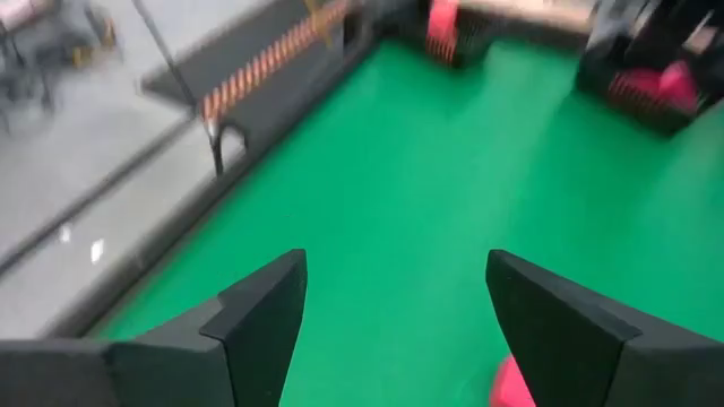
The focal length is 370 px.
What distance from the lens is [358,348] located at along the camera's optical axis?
284 mm

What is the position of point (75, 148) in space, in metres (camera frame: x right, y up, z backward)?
(-1.349, 0.272, -1.687)

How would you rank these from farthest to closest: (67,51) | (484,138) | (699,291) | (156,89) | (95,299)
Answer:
(67,51), (156,89), (484,138), (699,291), (95,299)

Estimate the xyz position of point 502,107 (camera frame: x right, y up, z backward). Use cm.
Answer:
(17.4, 12.6, -46.2)

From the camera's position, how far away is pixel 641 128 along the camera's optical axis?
438 mm

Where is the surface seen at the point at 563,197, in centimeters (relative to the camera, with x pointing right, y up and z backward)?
(20.5, 1.0, -37.5)

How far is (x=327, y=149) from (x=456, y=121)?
16.2cm

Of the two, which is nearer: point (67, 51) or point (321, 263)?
point (321, 263)

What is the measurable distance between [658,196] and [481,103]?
0.717 feet

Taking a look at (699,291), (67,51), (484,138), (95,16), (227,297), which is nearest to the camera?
(227,297)

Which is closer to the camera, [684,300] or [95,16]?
[684,300]

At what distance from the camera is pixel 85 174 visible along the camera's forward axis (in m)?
1.588

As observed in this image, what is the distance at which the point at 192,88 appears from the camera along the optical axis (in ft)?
6.210

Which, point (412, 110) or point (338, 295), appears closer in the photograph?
point (338, 295)

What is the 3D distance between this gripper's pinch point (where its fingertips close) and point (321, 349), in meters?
0.203

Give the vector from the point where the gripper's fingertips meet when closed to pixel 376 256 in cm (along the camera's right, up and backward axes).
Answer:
(0.0, -2.6, -22.5)

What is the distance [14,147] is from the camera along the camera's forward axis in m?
1.698

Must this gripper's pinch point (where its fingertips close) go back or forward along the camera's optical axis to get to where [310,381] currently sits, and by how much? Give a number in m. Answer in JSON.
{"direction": "forward", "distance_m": 0.160}

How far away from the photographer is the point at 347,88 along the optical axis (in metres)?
0.490

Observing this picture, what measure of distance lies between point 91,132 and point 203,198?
6.100 feet

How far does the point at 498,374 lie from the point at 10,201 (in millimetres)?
2005

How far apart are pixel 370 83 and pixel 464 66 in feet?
0.428

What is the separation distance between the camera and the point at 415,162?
16.02 inches

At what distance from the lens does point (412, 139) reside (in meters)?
0.429

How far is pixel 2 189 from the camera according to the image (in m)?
1.546

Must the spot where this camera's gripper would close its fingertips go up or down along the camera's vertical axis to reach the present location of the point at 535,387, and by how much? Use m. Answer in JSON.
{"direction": "down", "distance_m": 0.023}

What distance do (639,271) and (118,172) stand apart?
1.850 metres
